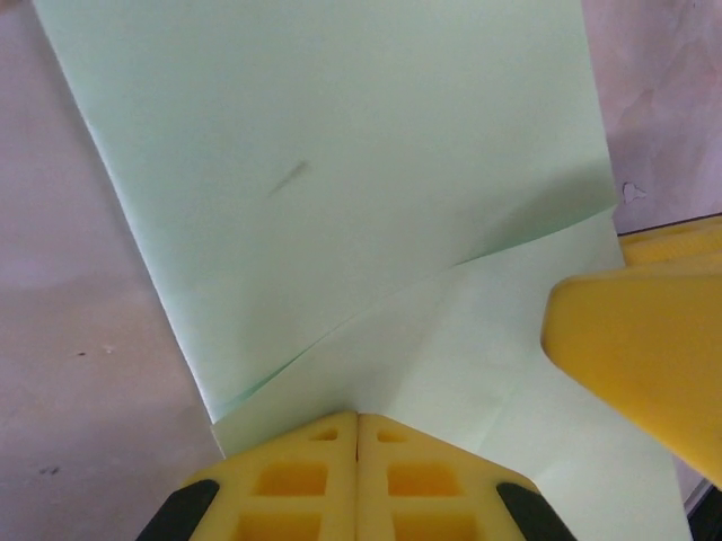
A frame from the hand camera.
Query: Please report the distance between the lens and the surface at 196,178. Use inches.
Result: 2.5 inches
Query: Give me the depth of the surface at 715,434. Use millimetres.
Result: 59 millimetres
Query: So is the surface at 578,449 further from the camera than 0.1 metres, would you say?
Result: Yes
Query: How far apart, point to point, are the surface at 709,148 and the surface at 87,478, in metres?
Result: 0.218 metres
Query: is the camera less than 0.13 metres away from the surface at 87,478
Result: Yes
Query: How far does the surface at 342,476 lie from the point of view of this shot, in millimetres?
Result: 66 millimetres
